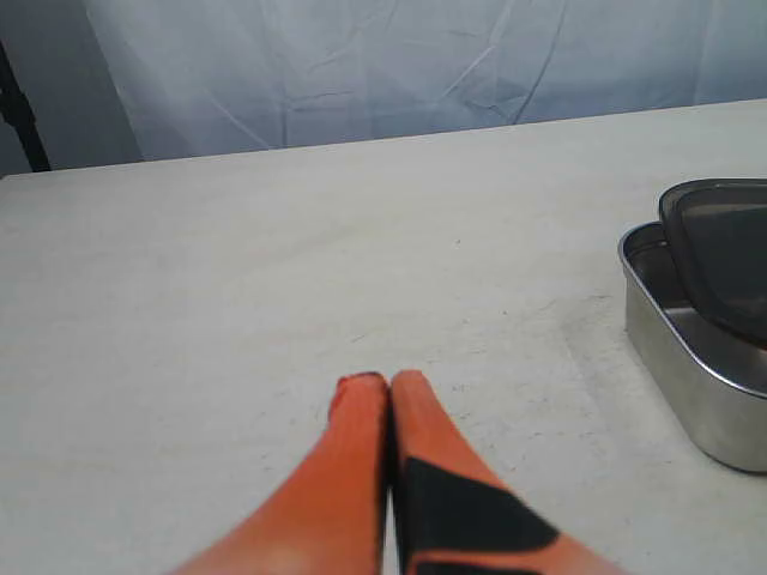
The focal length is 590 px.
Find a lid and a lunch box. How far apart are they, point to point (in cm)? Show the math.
Lid: at (726, 247), depth ≈ 31.9 cm
Lunch box: at (689, 359), depth ≈ 27.2 cm
Gap across the image ≈ 6.8 cm
Depth gap = 31.9 − 27.2 = 4.7 cm
Distance = √(gap across the image² + depth gap²) = √(6.8² + 4.7²) = 8.3 cm
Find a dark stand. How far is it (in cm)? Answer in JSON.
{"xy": [18, 114], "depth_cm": 67.7}
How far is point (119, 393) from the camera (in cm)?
36.9
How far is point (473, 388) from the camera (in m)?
0.345
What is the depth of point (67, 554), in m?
0.284
